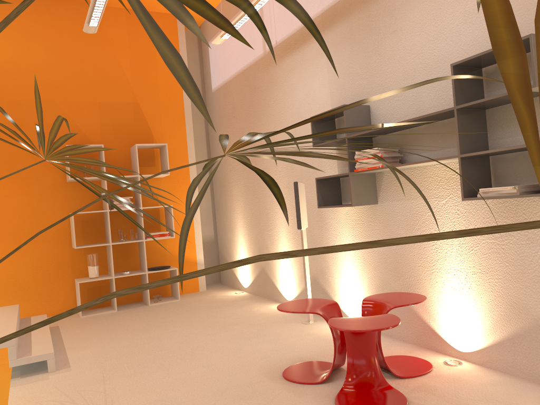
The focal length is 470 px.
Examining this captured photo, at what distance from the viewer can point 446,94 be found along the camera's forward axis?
119 inches

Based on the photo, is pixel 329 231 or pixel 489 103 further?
pixel 329 231

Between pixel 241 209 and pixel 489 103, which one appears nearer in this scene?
pixel 489 103

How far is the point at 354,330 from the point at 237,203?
3941mm

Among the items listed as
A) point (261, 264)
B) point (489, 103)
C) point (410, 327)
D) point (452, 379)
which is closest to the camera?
point (489, 103)

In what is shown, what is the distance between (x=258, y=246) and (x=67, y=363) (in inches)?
102

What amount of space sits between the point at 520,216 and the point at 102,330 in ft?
12.8

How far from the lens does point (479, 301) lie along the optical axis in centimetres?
293

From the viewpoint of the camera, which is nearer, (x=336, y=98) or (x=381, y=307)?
(x=381, y=307)

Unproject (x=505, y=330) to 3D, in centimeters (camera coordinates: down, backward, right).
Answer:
(76, -278, 140)

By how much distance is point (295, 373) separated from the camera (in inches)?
120

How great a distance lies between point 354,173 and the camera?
3.55 meters

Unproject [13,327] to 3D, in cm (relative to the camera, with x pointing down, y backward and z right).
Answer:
(102, -382, -209)

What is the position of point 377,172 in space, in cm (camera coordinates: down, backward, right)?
(-23, -369, 85)

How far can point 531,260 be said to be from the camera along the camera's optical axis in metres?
2.61

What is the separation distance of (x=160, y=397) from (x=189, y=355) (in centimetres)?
78

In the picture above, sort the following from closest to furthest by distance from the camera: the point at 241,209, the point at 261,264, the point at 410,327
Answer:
1. the point at 410,327
2. the point at 261,264
3. the point at 241,209

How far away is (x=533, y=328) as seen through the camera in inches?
103

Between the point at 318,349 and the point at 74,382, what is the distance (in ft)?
5.79

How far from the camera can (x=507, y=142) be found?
268 cm

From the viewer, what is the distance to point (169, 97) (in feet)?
20.9

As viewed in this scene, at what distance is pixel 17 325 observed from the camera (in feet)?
13.4

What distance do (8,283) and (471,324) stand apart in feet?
16.2
